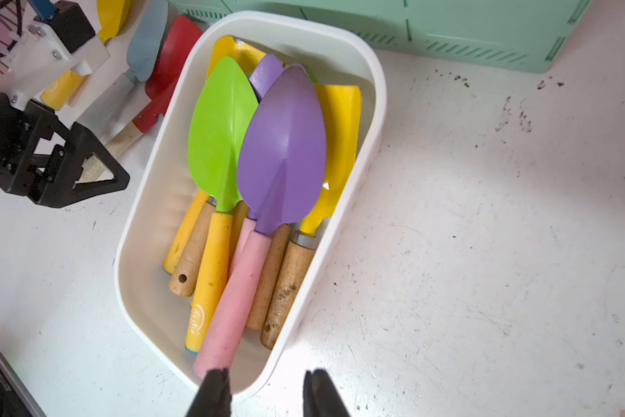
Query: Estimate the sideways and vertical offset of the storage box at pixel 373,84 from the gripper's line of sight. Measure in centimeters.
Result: 6.0 cm right and 6.3 cm up should do it.
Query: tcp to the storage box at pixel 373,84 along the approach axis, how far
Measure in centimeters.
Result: 14.2 cm.
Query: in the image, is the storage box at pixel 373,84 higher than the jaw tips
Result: Yes.
